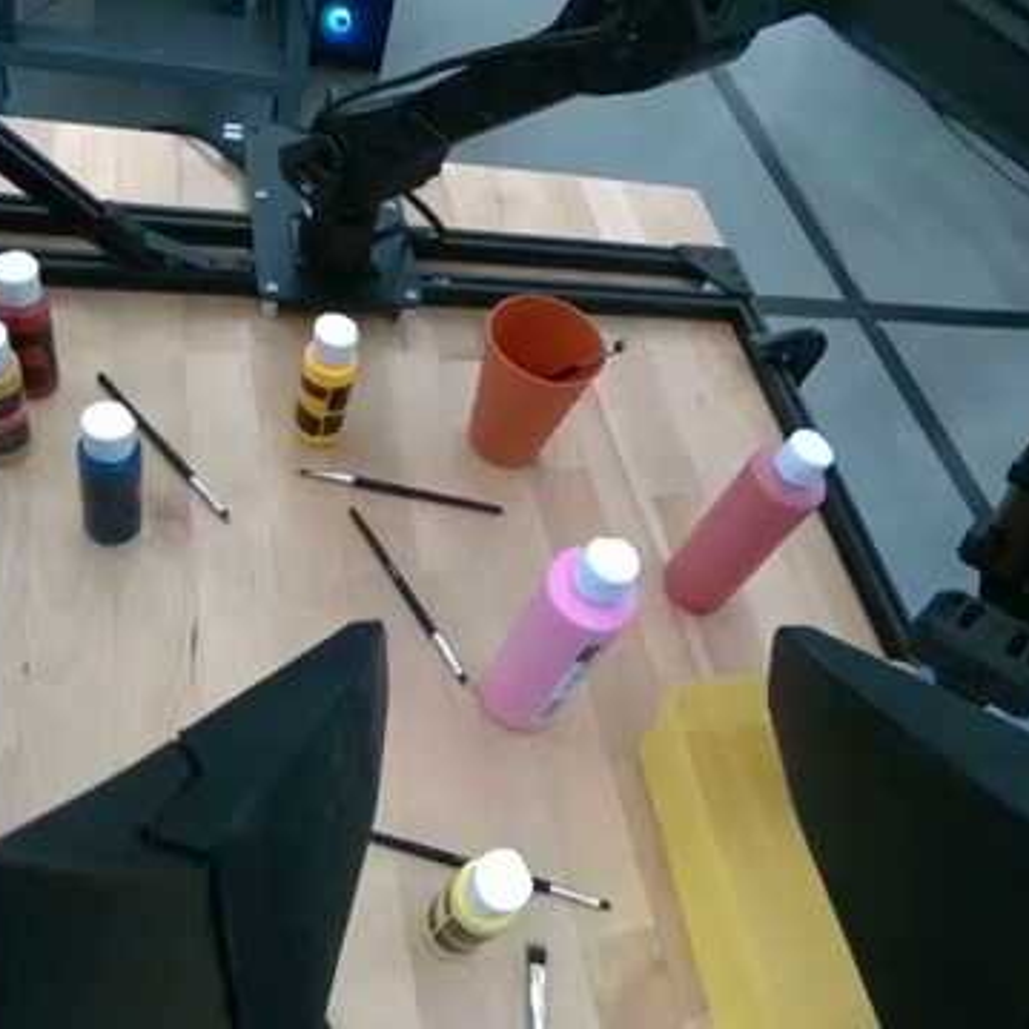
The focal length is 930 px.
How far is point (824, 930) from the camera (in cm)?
54.7
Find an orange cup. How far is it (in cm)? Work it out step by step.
Location: (543, 336)
Edge pixels: (524, 466), (552, 300)
Apparent size = sqrt((552 - 524)^2 + (466 - 300)^2) = 168 px
Physical size: about 11.9 cm
Depth = focal length * physical size / apparent size = 930 * 11.9 / 168 = 65.9 cm
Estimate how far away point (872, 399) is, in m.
2.254
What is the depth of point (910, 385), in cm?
232.0
